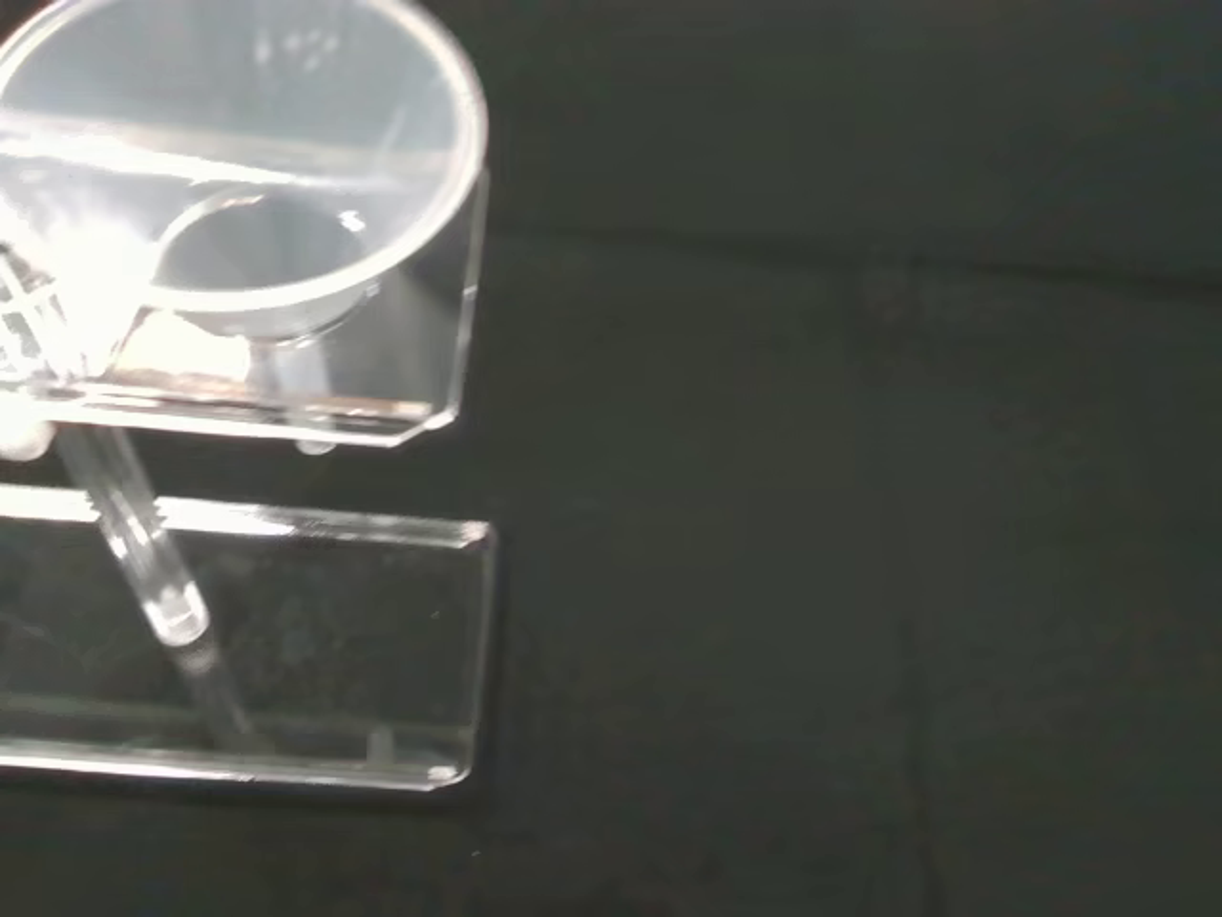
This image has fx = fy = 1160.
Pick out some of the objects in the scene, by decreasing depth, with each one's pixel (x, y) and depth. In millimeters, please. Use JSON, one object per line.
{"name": "clear plastic tube", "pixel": [102, 461], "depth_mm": 308}
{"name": "clear plastic cup", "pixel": [230, 167], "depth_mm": 246}

